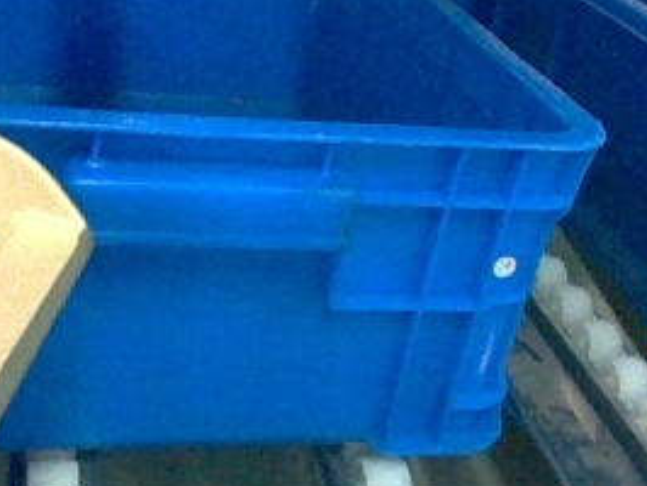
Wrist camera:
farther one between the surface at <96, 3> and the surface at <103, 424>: the surface at <96, 3>
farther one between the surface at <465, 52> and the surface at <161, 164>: the surface at <465, 52>
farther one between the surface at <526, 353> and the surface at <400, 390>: the surface at <526, 353>
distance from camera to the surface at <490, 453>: 47.8 cm
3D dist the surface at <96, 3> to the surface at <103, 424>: 41.6 cm
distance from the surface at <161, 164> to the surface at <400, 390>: 15.4 cm
